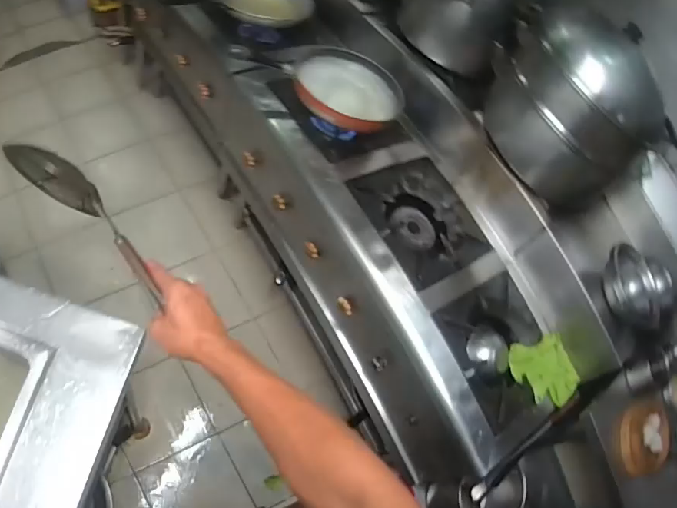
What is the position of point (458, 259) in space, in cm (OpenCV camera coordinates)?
(28.9, 0.5, 111.3)

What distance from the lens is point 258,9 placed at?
127.9cm

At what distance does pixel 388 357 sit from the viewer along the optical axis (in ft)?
3.52

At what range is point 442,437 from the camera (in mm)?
991

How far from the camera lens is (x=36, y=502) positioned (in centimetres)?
49.7

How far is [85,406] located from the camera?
1.923 ft

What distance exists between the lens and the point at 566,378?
105.9cm

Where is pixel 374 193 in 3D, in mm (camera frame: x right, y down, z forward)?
(92, -146, 1151)

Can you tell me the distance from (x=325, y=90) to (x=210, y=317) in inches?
32.20

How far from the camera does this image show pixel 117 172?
1.75m

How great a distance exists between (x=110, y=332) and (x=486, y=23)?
109.8 centimetres

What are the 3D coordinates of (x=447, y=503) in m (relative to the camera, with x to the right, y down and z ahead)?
(0.313, 0.590, 1.049)

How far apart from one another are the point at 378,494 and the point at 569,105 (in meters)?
0.90

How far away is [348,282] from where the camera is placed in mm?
1119

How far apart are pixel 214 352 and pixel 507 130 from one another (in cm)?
90.4

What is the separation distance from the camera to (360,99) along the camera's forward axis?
1.17 m
